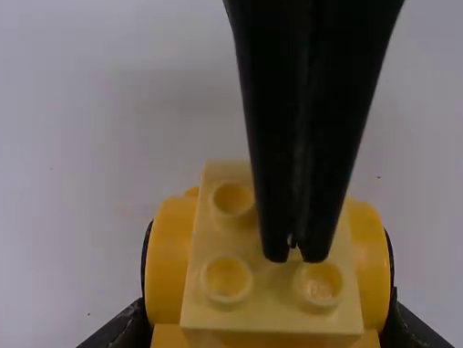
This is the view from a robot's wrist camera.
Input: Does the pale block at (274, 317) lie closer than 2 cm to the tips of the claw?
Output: Nope.
